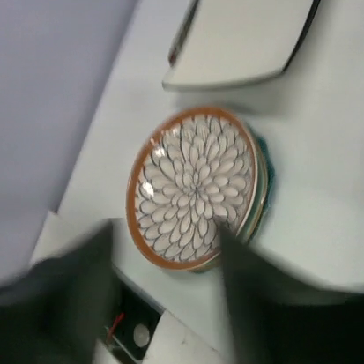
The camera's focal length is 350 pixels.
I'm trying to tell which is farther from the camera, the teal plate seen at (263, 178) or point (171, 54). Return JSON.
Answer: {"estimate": "point (171, 54)"}
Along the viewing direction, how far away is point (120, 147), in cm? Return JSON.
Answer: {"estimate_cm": 61.3}
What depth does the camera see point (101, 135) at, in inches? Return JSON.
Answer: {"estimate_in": 26.1}
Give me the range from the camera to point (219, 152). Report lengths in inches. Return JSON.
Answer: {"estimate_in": 17.3}
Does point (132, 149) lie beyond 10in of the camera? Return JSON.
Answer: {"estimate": true}
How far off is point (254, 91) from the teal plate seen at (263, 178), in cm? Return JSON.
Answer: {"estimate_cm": 13.1}
